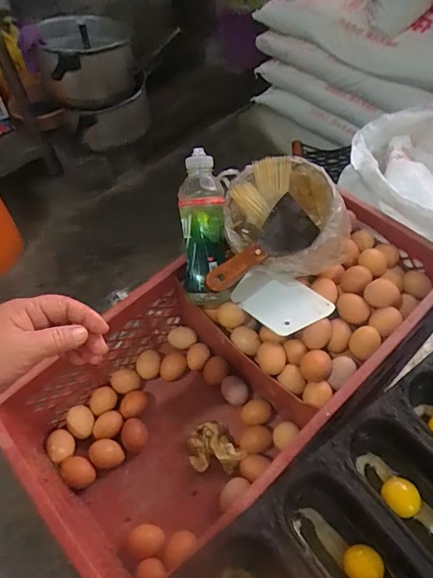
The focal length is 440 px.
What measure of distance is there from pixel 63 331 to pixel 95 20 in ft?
4.682

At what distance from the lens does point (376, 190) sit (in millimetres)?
793

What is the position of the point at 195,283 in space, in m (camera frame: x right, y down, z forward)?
(-0.031, -0.008, 0.653)

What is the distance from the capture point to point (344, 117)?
1.638 meters

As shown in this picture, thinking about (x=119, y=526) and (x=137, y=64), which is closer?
(x=119, y=526)

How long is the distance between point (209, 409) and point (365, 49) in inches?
50.83

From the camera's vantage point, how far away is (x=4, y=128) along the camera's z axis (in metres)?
1.708

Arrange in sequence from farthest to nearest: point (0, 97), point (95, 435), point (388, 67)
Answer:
point (0, 97) → point (388, 67) → point (95, 435)

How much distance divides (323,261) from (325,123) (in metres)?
1.236

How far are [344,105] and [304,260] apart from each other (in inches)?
47.06

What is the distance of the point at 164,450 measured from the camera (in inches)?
27.46

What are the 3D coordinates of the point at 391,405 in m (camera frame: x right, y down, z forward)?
(0.196, 0.130, 0.494)

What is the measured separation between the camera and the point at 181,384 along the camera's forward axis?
75.8 cm

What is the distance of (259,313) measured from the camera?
67.8cm

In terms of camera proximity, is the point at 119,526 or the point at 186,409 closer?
the point at 119,526

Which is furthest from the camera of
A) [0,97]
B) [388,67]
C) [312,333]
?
[0,97]

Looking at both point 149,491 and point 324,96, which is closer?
point 149,491

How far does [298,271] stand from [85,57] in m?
1.103

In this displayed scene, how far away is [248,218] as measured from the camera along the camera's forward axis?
2.222 ft

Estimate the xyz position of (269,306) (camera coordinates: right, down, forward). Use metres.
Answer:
(0.082, 0.027, 0.675)

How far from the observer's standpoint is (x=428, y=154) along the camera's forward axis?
0.949 meters

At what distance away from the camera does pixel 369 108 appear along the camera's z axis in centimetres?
154.0

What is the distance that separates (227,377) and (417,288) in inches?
13.53
